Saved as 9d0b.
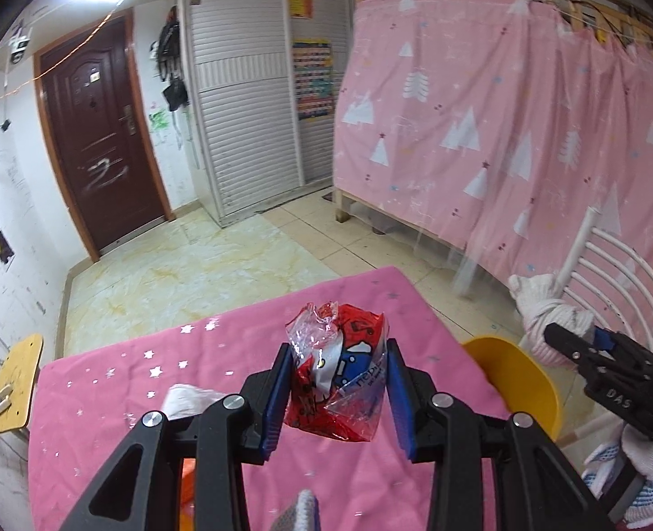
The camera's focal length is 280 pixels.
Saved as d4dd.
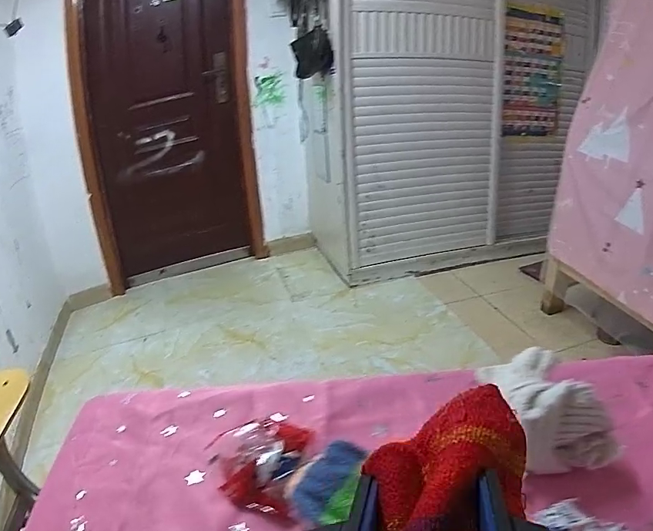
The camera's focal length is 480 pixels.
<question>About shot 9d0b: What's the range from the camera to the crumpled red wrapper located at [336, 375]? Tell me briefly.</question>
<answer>Maybe 9.8 cm.</answer>
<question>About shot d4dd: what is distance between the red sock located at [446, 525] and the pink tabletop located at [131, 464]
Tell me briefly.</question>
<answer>Approximately 28.5 cm.</answer>
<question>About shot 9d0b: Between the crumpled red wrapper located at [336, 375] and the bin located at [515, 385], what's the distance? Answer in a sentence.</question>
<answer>I get 45.4 cm.</answer>
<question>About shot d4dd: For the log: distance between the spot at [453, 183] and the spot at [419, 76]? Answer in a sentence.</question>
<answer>It's about 53.6 cm.</answer>
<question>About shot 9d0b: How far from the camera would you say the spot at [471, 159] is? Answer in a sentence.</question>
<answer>The camera is 103.5 cm from the spot at [471, 159].</answer>
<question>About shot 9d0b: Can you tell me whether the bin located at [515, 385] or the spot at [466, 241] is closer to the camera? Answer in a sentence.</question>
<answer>It looks like the bin located at [515, 385] is nearer.</answer>
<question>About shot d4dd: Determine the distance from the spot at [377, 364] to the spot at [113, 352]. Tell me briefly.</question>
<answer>About 117.3 cm.</answer>
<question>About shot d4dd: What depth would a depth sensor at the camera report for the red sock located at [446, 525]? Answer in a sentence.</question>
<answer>The depth is 8.9 cm.</answer>
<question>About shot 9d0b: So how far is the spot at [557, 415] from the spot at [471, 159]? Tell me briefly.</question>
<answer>About 108.3 cm apart.</answer>
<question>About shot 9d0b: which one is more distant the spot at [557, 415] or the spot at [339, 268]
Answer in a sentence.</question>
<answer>That's the spot at [339, 268].</answer>
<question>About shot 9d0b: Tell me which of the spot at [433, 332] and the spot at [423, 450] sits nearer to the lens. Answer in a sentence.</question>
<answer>The spot at [423, 450] is nearer the lens.</answer>
